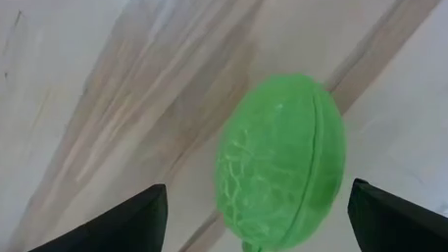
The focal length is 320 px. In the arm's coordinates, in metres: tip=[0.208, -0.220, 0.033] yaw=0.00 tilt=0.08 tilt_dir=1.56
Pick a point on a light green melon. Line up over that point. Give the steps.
Light green melon: at (280, 164)
Spot straight below the gripper: (256, 196)
Error right in the picture ≈ 0.007 m
Error up in the picture ≈ 0.012 m
Picture right, in the arm's axes = (cos(yaw), sin(yaw)) = (cos(0.00), sin(0.00)) = (1.000, 0.000)
Picture up, in the arm's axes = (-sin(yaw), cos(yaw)) = (0.000, 1.000)
Move = error right × picture right + error up × picture up = 0.007 × (1.000, 0.000) + 0.012 × (0.000, 1.000) = (0.007, 0.012) m
Goal = tip + move = (0.208, -0.220) + (0.007, 0.012) = (0.215, -0.208) m
Length of the move = √(0.007² + 0.012²) = 0.014 m
Already lined up (within 0.02 m)? 0.014 < 0.02, so yes
